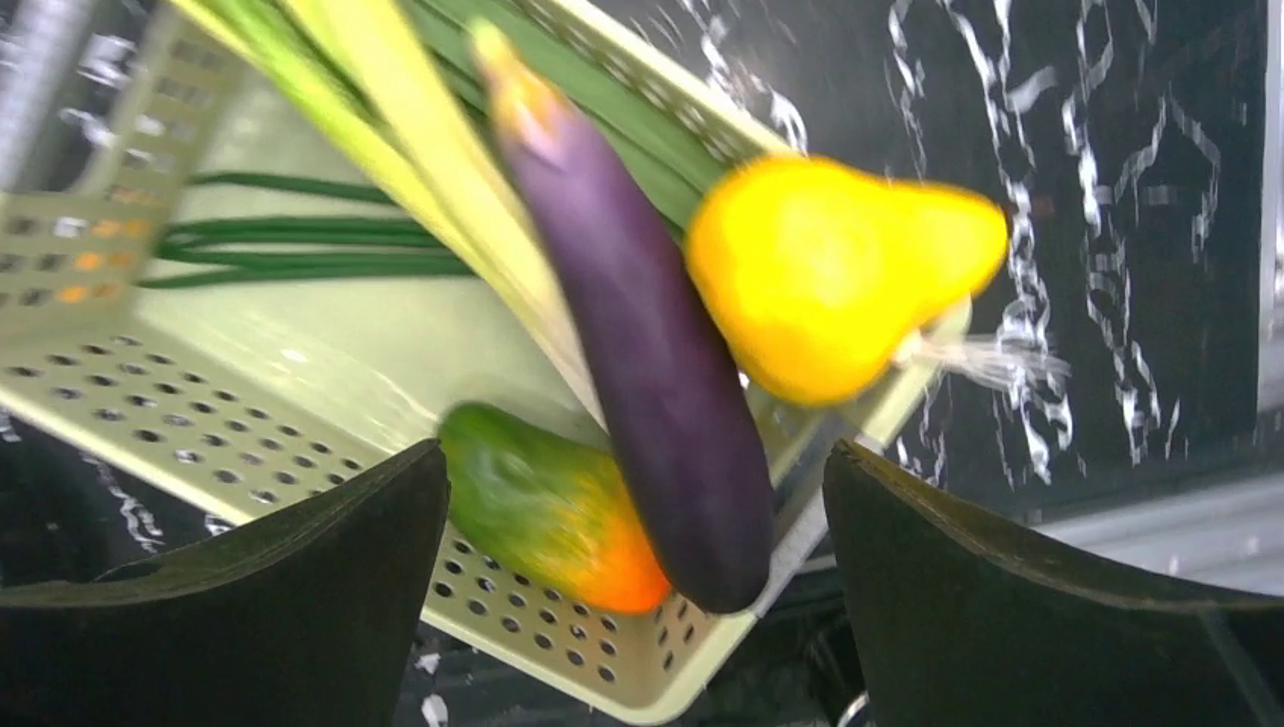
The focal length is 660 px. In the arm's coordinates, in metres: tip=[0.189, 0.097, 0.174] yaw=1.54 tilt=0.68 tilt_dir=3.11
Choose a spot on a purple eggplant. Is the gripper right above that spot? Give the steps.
Purple eggplant: at (651, 349)
Going straight down, the gripper lands at: (633, 398)
Offset right in the image ≈ 0.006 m
Offset up in the image ≈ 0.015 m
Image right, in the arm's axes = (cos(yaw), sin(yaw)) = (cos(1.54), sin(1.54)) = (0.031, 1.000)
Image up, in the arm's axes = (-sin(yaw), cos(yaw)) = (-1.000, 0.031)
Move = offset right × image right + offset up × image up = 0.006 × (0.031, 1.000) + 0.015 × (-1.000, 0.031) = (-0.015, 0.006) m
New position = tip + move = (0.189, 0.097) + (-0.015, 0.006) = (0.174, 0.103) m
Distance to move = √((-0.015)² + 0.006²) = 0.016 m
Lined up (within 0.02 m)? 0.016 < 0.02, so yes
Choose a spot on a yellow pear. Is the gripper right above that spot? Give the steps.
Yellow pear: at (825, 273)
Going straight down, the gripper lands at: (633, 398)
Offset right in the image ≈ 0.049 m
Offset up in the image ≈ 0.039 m
Image right, in the arm's axes = (cos(yaw), sin(yaw)) = (cos(1.54), sin(1.54)) = (0.031, 1.000)
Image up, in the arm's axes = (-sin(yaw), cos(yaw)) = (-1.000, 0.031)
Move = offset right × image right + offset up × image up = 0.049 × (0.031, 1.000) + 0.039 × (-1.000, 0.031) = (-0.037, 0.050) m
New position = tip + move = (0.189, 0.097) + (-0.037, 0.050) = (0.152, 0.147) m
Distance to move = √((-0.037)² + 0.050²) = 0.062 m
Lined up (within 0.02 m)? 0.062 ≥ 0.02, so no
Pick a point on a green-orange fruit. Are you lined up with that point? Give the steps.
Green-orange fruit: at (553, 508)
Going straight down, the gripper lands at: (633, 398)
Offset right in the image ≈ -0.032 m
Offset up in the image ≈ -0.058 m
Image right, in the arm's axes = (cos(yaw), sin(yaw)) = (cos(1.54), sin(1.54)) = (0.031, 1.000)
Image up, in the arm's axes = (-sin(yaw), cos(yaw)) = (-1.000, 0.031)
Move = offset right × image right + offset up × image up = -0.032 × (0.031, 1.000) + (-0.058) × (-1.000, 0.031) = (0.057, -0.034) m
New position = tip + move = (0.189, 0.097) + (0.057, -0.034) = (0.246, 0.063) m
Distance to move = √(0.057² + (-0.034)²) = 0.066 m
Lined up (within 0.02 m)? 0.066 ≥ 0.02, so no
